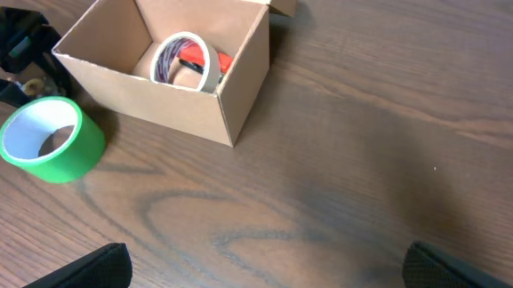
> Going sideways, which direction moves the gripper away from the green tape roll: right or left?
right
> In the frame, are the gripper jaws left or right of the box seen at column 106, row 48?
right
> Which vertical direction, in this photo, should the gripper move to close the distance between itself and the box seen at column 106, row 48?
up
> What vertical direction in the picture is the box seen at column 106, row 48 from the green tape roll, up or down?
up
